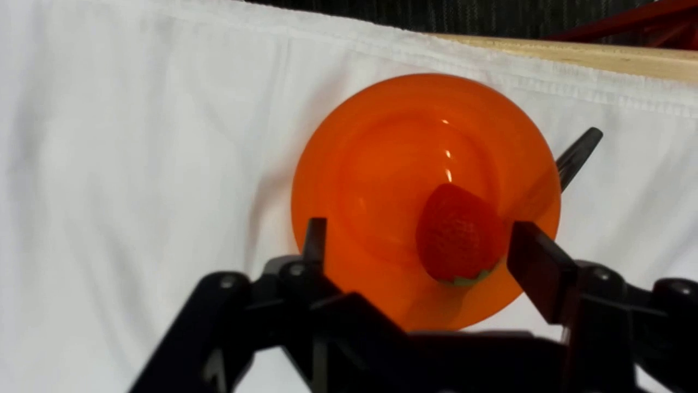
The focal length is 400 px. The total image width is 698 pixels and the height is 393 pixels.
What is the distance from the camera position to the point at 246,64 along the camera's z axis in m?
0.218

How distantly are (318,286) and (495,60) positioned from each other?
16.4 centimetres

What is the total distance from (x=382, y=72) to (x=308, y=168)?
0.226ft

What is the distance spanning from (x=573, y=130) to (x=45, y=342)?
1.130 ft

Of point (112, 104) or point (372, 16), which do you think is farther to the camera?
point (372, 16)

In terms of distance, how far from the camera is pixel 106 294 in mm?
249

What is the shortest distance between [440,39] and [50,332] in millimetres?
297

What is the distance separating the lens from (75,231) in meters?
0.243

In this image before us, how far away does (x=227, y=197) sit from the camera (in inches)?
9.10

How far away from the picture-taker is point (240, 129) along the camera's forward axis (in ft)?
0.735

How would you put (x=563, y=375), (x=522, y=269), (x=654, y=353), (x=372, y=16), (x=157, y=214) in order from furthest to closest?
(x=372, y=16) > (x=157, y=214) > (x=522, y=269) > (x=654, y=353) > (x=563, y=375)

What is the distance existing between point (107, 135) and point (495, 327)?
0.251 m

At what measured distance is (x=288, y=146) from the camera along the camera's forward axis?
223 millimetres

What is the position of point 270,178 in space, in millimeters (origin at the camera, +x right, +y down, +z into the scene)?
(-45, -10, 227)

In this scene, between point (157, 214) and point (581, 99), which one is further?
point (157, 214)

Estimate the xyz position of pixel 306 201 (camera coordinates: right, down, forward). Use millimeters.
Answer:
(-20, 2, 192)

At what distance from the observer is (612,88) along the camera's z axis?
0.684 feet

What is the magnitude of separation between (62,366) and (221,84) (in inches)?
8.35

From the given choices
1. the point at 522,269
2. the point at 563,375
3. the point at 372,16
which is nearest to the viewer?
the point at 563,375

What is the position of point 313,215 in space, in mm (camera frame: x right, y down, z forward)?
(-17, 10, 194)

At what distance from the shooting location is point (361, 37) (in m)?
0.212

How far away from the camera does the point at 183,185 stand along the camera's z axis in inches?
9.14
